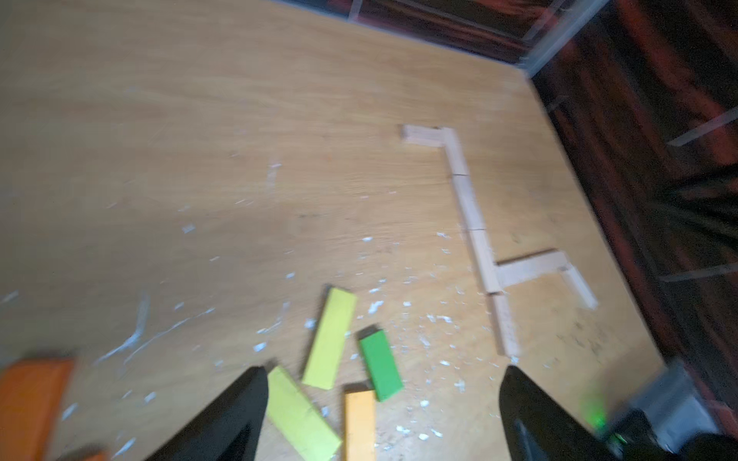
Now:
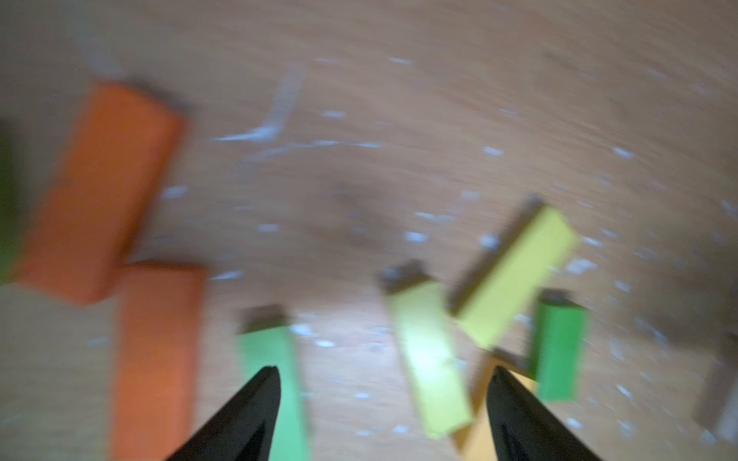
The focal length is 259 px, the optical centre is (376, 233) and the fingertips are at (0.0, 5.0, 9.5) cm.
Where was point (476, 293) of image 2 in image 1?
[309, 358]
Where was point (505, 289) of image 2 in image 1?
[326, 346]
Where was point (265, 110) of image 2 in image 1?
[133, 325]
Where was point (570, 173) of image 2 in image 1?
[342, 263]
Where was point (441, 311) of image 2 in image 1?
[291, 383]
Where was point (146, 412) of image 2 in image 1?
out of view
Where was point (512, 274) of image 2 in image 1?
[326, 334]
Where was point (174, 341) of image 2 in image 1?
out of view
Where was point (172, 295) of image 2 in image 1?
out of view
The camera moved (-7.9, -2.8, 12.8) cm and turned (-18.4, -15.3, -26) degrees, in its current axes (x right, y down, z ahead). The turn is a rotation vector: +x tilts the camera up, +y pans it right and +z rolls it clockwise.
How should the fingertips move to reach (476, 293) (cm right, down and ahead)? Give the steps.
Match in image 1: (309, 358)
Lens distortion: small
Without the rotation = (309, 358) rotated by (18.4, 15.3, 26) degrees = (356, 244)
Parallax in x = 356 - 476 = -120 px
Pixels from centre = 356 - 376 = -20 px
Depth = (focal length * move right - pixels from centre * move ahead) / parallax = (259 * (-7.9) - (-20) * 12.8) / (-120) = (-2046.1 - (-256)) / (-120) = -1790.1 / (-120) = 14.9 cm
Right of the camera: about 5.7 cm
Down from the camera: about 3.3 cm
Offset = (right, down, depth) - fingertips = (5.7, 3.3, 14.9) - (0.0, 5.0, 9.5) = (5.7, -1.7, 5.4) cm
Between the fingers? no
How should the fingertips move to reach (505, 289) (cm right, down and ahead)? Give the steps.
Match in image 1: (326, 346)
Lens distortion: small
Without the rotation = (326, 346) rotated by (18.4, 15.3, 26) degrees = (373, 242)
Parallax in x = 373 - 505 = -132 px
Pixels from centre = 373 - 376 = -3 px
Depth = (focal length * move right - pixels from centre * move ahead) / parallax = (259 * (-7.9) - (-3) * 12.8) / (-132) = (-2046.1 - (-38.4)) / (-132) = -2007.7 / (-132) = 15.2 cm
Right of the camera: about 7.5 cm
Down from the camera: about 3.1 cm
Offset = (right, down, depth) - fingertips = (7.5, 3.1, 15.2) - (0.0, 5.0, 9.5) = (7.5, -1.9, 5.7) cm
Between the fingers? no
